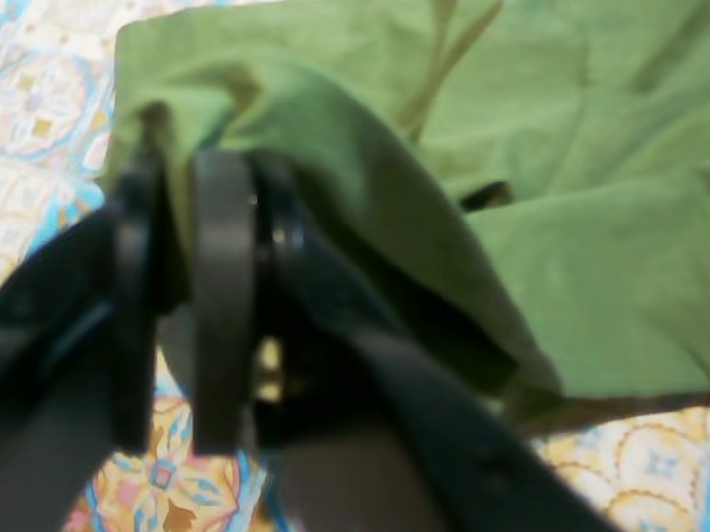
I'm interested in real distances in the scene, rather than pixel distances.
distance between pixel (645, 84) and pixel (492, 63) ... 7 cm
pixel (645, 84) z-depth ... 40 cm
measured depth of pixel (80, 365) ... 8 cm
